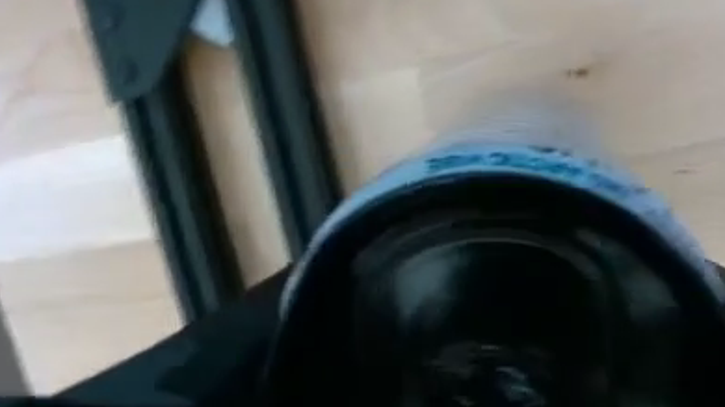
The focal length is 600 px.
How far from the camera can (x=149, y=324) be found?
289 millimetres

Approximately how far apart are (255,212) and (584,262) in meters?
0.196

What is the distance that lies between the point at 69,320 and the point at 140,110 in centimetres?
12.4

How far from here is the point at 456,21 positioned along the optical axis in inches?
8.17

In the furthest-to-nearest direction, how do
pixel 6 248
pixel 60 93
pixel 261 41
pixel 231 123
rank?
pixel 6 248 > pixel 60 93 > pixel 231 123 > pixel 261 41

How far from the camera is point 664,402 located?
2.71 inches

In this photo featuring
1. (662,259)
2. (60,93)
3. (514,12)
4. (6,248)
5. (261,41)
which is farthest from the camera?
(6,248)

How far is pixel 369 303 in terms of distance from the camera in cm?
7.6

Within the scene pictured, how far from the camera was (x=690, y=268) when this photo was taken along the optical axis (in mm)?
67

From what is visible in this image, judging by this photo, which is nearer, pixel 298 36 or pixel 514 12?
pixel 514 12

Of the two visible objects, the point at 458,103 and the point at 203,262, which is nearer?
the point at 458,103

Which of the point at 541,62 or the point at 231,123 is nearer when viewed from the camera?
the point at 541,62

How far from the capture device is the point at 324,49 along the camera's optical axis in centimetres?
22.7

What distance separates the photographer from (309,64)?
231 mm

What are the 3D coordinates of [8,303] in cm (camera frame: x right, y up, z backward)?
(-17.6, -5.0, -32.3)

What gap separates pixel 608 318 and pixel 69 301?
291mm

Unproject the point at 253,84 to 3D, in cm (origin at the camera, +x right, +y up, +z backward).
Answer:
(-4.0, 4.5, -22.8)

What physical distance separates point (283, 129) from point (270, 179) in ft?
0.066

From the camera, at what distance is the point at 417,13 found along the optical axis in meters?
0.212

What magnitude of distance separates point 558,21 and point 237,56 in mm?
119

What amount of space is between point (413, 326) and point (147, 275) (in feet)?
0.750

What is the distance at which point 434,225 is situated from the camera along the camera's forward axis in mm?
72

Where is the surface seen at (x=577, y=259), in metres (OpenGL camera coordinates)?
(0.026, -0.007, -0.070)
